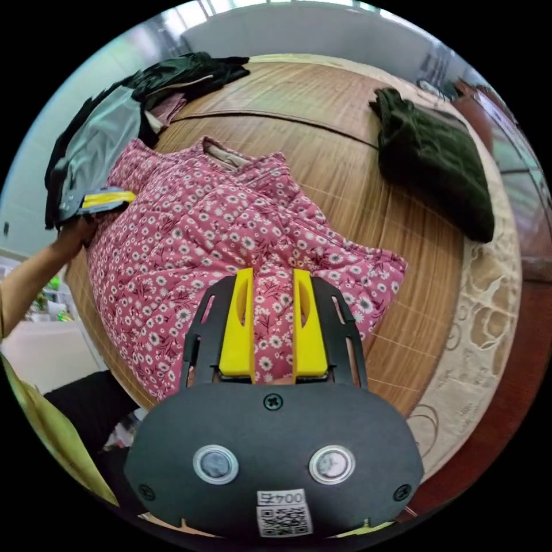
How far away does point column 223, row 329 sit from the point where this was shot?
That's 7.6 centimetres.

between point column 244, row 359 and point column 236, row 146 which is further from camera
Point column 236, row 146 is the farther one.

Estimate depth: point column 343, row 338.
That's 7.2 centimetres.

